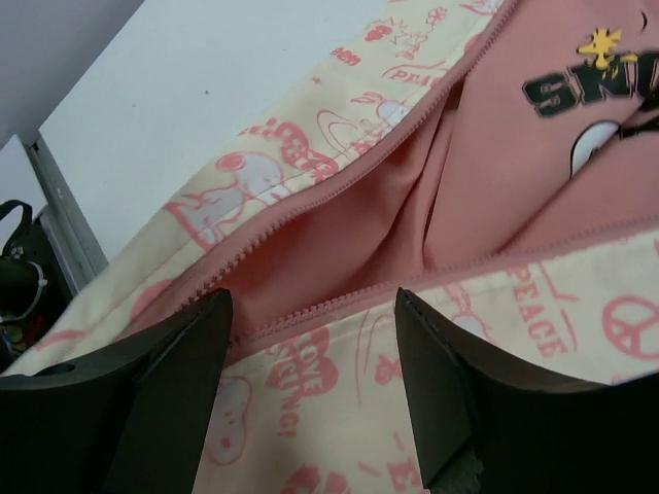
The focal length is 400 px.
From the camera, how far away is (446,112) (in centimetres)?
27.1

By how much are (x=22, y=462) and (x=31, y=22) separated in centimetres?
70.5

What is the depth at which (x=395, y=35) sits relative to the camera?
295mm

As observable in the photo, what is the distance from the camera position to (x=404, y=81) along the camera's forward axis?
10.52 inches

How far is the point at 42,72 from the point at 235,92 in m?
0.370

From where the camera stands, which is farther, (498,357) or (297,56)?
(297,56)

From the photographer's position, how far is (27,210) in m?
0.500

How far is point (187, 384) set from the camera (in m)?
0.105

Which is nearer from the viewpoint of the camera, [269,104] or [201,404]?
[201,404]

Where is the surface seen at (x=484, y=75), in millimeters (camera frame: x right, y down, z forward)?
(102, -118, 265)

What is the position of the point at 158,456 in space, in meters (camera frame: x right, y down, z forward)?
(-0.038, 0.044, 0.087)

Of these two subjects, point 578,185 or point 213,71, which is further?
point 213,71

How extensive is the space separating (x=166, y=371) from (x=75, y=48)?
27.23 inches

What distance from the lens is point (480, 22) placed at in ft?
0.883

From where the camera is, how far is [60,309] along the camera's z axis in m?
0.438

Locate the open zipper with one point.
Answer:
[350,189]

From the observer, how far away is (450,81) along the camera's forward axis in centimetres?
26.2

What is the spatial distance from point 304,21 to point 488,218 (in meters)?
0.303
